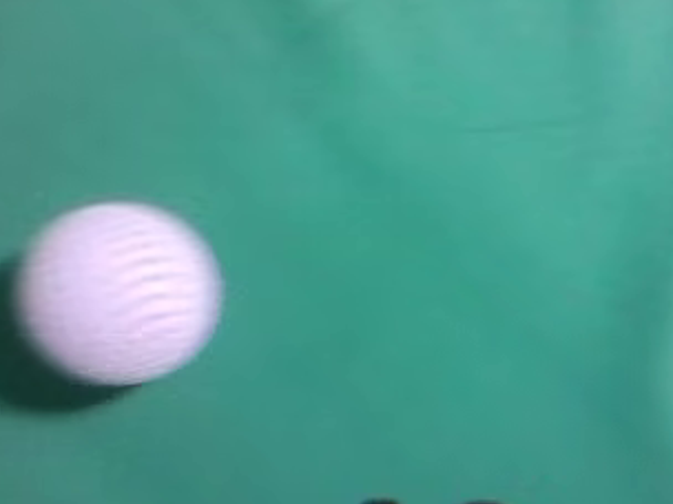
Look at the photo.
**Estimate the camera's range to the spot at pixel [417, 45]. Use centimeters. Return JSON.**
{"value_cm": 26.5}

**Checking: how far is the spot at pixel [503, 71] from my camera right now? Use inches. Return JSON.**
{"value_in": 10.2}

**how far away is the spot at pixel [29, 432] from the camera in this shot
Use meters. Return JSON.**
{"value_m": 0.271}

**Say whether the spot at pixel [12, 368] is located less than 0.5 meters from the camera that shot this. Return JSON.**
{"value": true}

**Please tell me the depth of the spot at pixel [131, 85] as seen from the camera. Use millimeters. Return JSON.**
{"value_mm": 277}

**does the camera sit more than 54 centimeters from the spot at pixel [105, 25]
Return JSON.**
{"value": false}

